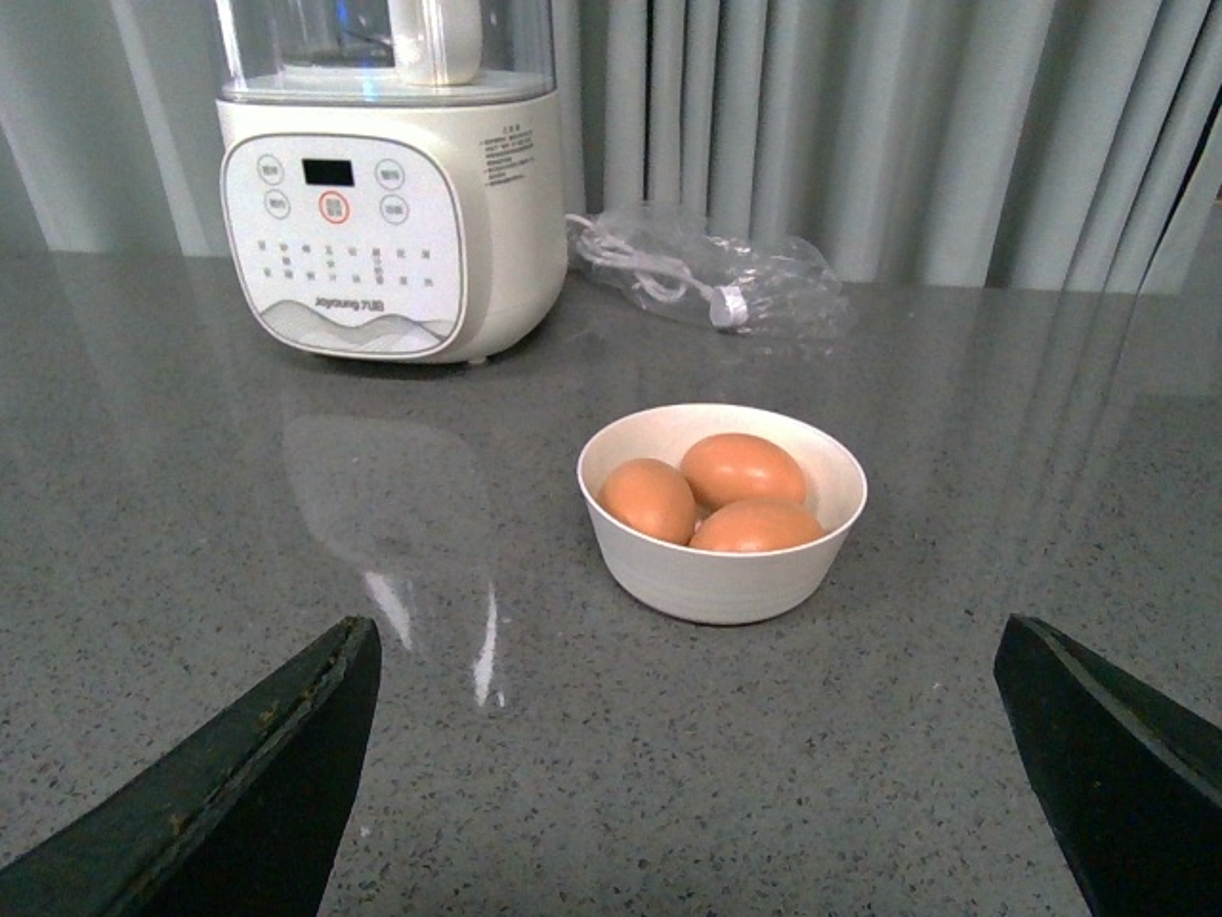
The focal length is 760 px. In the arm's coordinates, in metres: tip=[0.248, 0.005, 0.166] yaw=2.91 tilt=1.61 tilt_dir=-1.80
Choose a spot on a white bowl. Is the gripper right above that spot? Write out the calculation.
White bowl: at (701, 587)
Spot straight below the gripper: below the image
Error right in the image ≈ 0.022 m
Error up in the image ≈ 0.149 m
Image right, in the arm's axes = (cos(yaw), sin(yaw)) = (cos(2.91), sin(2.91)) = (-0.973, 0.230)
Image up, in the arm's axes = (-sin(yaw), cos(yaw)) = (-0.230, -0.973)
Move = error right · image right + error up · image up = 0.022 · (-0.973, 0.230) + 0.149 · (-0.230, -0.973) = (-0.056, -0.140) m
Goal = tip + move = (0.248, 0.005) + (-0.056, -0.140) = (0.192, -0.135) m
Length of the move = √((-0.056)² + (-0.140)²) = 0.151 m
Lined up (within 0.02 m)? 0.151 ≥ 0.02, so no
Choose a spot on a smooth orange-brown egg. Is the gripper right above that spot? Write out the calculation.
Smooth orange-brown egg: at (728, 467)
Spot straight below the gripper: below the image
Error right in the image ≈ 0.041 m
Error up in the image ≈ 0.218 m
Image right, in the arm's axes = (cos(yaw), sin(yaw)) = (cos(2.91), sin(2.91)) = (-0.973, 0.230)
Image up, in the arm's axes = (-sin(yaw), cos(yaw)) = (-0.230, -0.973)
Move = error right · image right + error up · image up = 0.041 · (-0.973, 0.230) + 0.218 · (-0.230, -0.973) = (-0.090, -0.203) m
Goal = tip + move = (0.248, 0.005) + (-0.090, -0.203) = (0.158, -0.198) m
Length of the move = √((-0.090)² + (-0.203)²) = 0.222 m
Lined up (within 0.02 m)? 0.222 ≥ 0.02, so no
